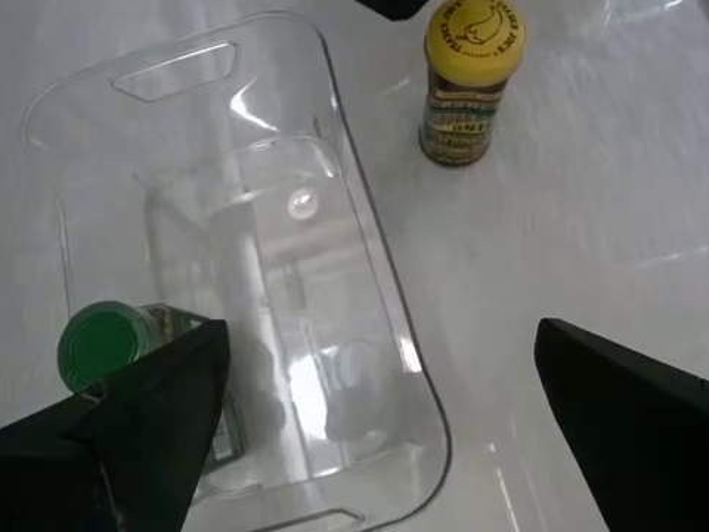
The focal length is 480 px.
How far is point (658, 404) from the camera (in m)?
0.071
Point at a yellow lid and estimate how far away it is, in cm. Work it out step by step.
Pixel: (477, 30)
Opposite edges: (426, 42), (523, 42)
Size in the image = 523 - 426 = 97 px
Real size ~ 4.7 cm
Distance = focal length * real size / size in the image = 480 * 4.7 / 97 = 23.3 cm
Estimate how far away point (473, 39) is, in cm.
23.1
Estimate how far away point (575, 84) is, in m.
0.339
